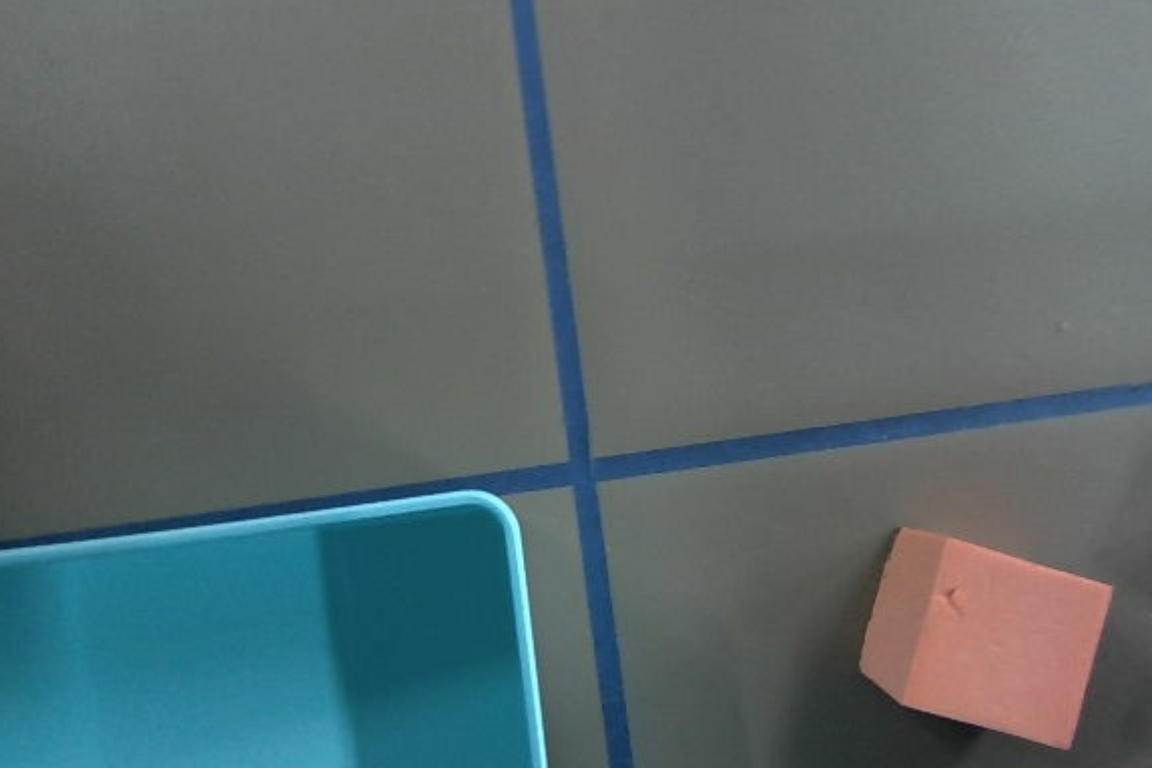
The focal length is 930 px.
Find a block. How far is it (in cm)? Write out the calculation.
Location: (980, 634)
Edges: (873, 607), (1090, 666)
Size in pixels = sqrt((1090 - 873)^2 + (666 - 607)^2) = 225 px
Real size ≈ 8.1 cm
Distance from the camera = focal length * real size / size in pixels = 930 * 8.1 / 225 = 33.5 cm
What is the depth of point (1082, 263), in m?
0.394
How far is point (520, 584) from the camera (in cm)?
28.0
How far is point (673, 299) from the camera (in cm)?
38.6
